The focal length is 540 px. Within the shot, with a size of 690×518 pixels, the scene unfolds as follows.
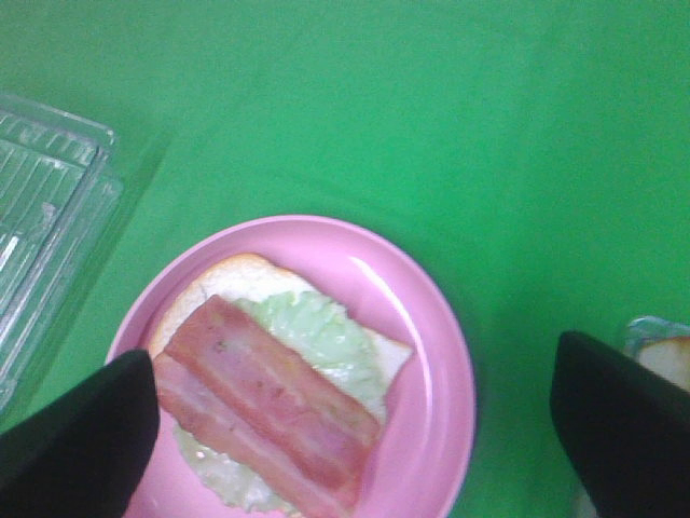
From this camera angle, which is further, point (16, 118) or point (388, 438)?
point (16, 118)

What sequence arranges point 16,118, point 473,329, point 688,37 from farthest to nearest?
1. point 688,37
2. point 16,118
3. point 473,329

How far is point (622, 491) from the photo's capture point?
94 millimetres

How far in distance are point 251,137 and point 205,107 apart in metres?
0.04

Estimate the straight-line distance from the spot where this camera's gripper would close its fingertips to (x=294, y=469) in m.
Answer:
0.19

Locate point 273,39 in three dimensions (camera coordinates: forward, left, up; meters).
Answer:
(0.400, 0.053, 0.148)

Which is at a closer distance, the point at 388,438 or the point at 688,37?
the point at 388,438

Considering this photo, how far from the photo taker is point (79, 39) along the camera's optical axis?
0.40 m

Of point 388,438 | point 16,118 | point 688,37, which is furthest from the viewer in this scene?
point 688,37

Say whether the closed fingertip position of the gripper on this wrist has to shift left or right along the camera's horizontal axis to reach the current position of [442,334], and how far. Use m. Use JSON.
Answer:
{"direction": "right", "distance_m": 0.057}

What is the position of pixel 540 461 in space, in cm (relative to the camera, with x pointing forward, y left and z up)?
(31.6, -11.3, -12.8)

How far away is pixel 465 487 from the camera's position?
312 millimetres

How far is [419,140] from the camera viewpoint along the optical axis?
1.229 ft

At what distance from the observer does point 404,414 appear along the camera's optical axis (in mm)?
316

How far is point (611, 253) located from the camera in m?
0.35

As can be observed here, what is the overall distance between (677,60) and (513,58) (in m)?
0.12

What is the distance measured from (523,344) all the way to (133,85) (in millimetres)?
320

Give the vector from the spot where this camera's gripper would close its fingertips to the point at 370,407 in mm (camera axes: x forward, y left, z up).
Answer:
(175, -13, -60)

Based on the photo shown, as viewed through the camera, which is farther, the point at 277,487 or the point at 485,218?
the point at 485,218

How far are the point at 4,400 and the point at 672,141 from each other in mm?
458

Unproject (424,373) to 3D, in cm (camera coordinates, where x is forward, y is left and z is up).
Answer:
(32.0, -4.7, -7.9)

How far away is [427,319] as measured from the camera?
0.32 metres

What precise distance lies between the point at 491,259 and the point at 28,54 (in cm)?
36.3

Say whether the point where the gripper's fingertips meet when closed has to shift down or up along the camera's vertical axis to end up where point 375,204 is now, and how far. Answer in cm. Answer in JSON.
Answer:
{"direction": "up", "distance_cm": 5.5}

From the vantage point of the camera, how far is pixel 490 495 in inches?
12.22

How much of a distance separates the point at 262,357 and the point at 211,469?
62mm

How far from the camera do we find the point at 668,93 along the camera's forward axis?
0.38 m
